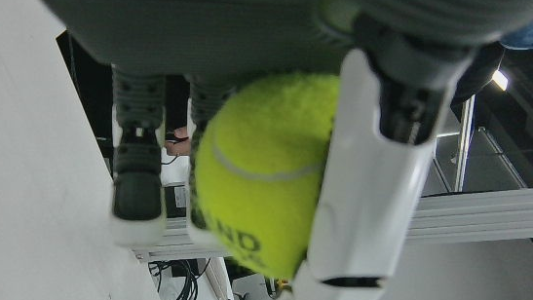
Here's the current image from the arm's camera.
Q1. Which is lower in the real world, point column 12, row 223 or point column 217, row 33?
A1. point column 12, row 223

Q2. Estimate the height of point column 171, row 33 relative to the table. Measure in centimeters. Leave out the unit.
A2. 26.8

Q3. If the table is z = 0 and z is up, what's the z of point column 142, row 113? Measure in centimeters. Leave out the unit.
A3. 24.1

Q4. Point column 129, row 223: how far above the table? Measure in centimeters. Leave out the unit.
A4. 22.9

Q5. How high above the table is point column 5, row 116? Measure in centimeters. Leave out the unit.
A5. 0.0

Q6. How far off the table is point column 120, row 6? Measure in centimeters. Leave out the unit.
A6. 26.2

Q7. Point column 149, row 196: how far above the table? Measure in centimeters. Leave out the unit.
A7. 23.6

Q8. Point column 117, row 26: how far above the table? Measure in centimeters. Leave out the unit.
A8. 25.9

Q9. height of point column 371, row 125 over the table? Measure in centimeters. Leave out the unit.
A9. 30.2

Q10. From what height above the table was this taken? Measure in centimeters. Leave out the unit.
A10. 29.4

